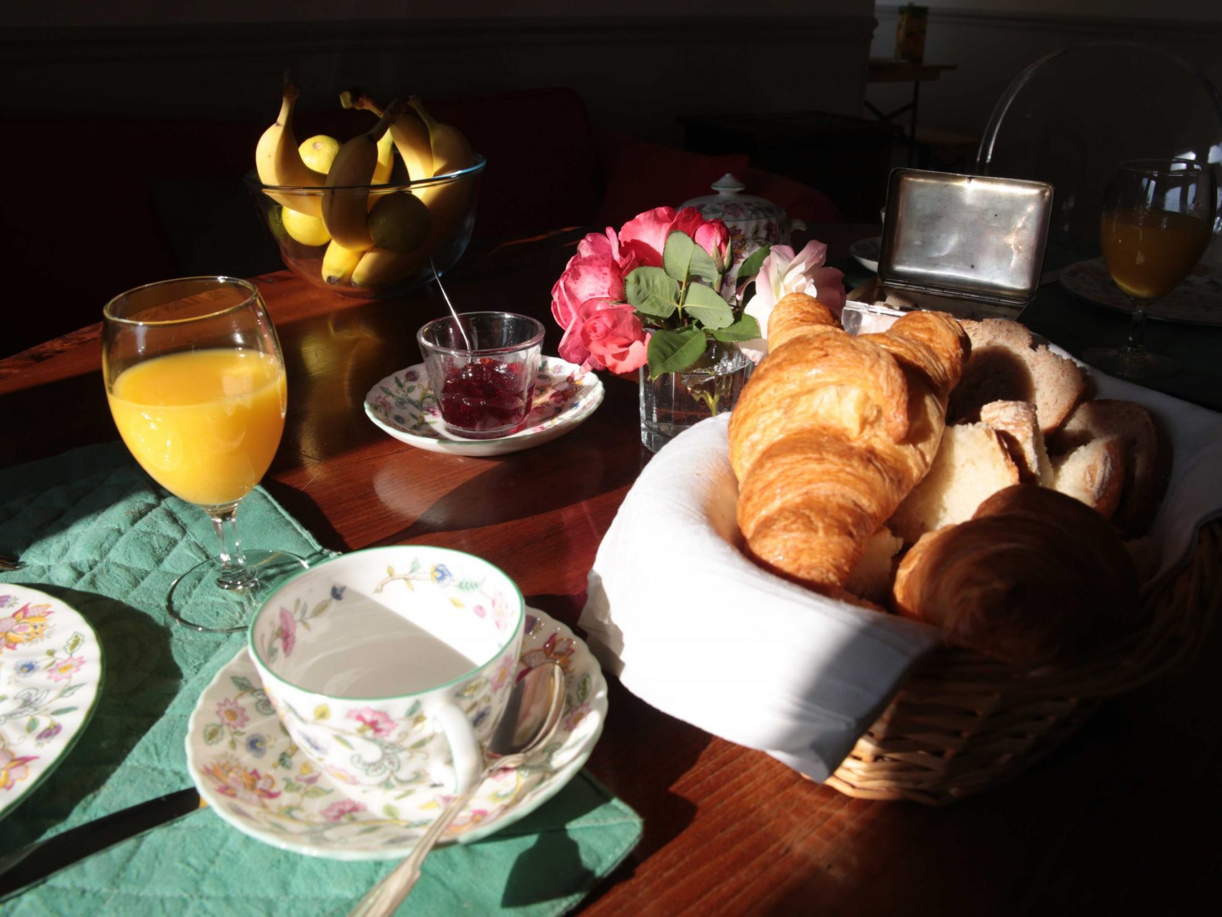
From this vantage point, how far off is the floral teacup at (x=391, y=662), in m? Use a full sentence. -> From where the picture was taken, the floral teacup at (x=391, y=662) is about 0.473 meters away.
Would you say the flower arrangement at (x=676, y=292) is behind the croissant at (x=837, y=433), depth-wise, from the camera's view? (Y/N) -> Y
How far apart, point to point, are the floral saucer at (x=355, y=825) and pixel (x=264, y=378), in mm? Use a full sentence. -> The distance separating the floral saucer at (x=355, y=825) and pixel (x=264, y=378) is roughly 237 millimeters.
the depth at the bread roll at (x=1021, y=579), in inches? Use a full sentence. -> In this image, the depth of the bread roll at (x=1021, y=579) is roughly 15.7 inches.
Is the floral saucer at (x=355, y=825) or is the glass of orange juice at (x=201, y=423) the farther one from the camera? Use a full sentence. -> Between the glass of orange juice at (x=201, y=423) and the floral saucer at (x=355, y=825), the one that lies farther from the camera is the glass of orange juice.
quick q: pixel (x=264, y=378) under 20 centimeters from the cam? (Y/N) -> N
